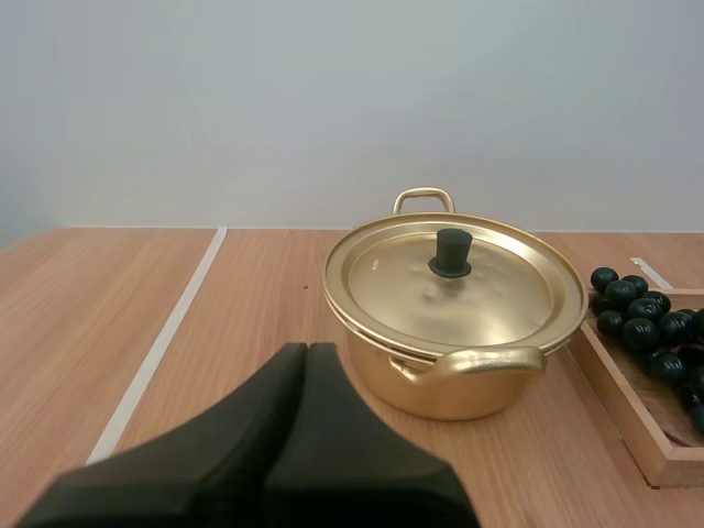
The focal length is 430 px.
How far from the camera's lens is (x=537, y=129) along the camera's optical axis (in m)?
0.44

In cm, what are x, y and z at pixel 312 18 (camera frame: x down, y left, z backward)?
(-22.3, 4.3, -38.6)

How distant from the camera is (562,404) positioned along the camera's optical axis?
0.29 m

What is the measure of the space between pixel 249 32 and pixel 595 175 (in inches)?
15.29

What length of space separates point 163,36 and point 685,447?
0.51 m

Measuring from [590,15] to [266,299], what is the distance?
1.288 feet

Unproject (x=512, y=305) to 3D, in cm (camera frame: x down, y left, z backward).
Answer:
(2.6, -9.4, -26.3)

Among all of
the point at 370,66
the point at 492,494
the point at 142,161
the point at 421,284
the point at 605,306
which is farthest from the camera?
the point at 142,161

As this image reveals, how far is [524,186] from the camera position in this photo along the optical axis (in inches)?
18.73

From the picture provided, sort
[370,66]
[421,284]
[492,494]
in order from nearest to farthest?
1. [492,494]
2. [421,284]
3. [370,66]

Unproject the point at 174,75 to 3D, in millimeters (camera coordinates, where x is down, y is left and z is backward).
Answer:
(-182, 180, -412)

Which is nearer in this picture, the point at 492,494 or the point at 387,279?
the point at 492,494

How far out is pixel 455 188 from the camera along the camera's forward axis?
0.48 m

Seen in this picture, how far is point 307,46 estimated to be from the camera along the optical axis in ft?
1.31

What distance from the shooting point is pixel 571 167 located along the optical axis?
46.5 centimetres

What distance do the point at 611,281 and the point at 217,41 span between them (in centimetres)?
40.7

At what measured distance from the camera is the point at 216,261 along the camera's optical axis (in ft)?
1.44

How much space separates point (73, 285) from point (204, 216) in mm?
152

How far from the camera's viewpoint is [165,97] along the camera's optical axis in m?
0.42

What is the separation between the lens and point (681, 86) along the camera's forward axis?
16.56 inches

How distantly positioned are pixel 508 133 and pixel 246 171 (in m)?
0.28

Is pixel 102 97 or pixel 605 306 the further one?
pixel 102 97

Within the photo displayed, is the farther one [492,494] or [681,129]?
[681,129]
